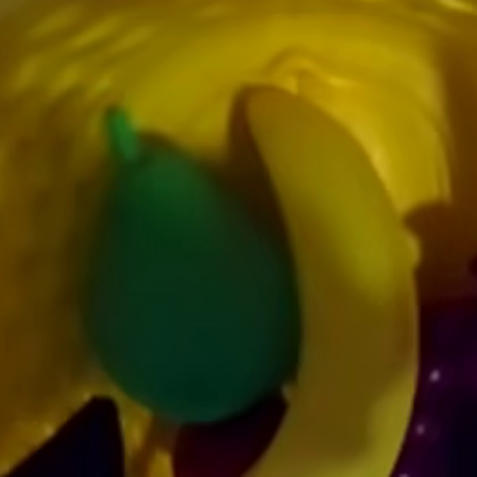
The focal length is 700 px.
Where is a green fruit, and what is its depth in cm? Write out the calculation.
Position in the image: (190, 300)
Opposite edges: (179, 419), (210, 174)
Size in the image = √((210 - 179)² + (419 - 174)²) = 247 px
True size ≈ 7.4 cm
Depth = focal length · true size / size in the image = 700 · 7.4 / 247 = 21.0 cm
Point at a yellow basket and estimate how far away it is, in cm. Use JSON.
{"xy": [456, 96], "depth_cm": 21.3}
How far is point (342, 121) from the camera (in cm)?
22.3
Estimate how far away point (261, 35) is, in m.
0.208
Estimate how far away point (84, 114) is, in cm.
19.2
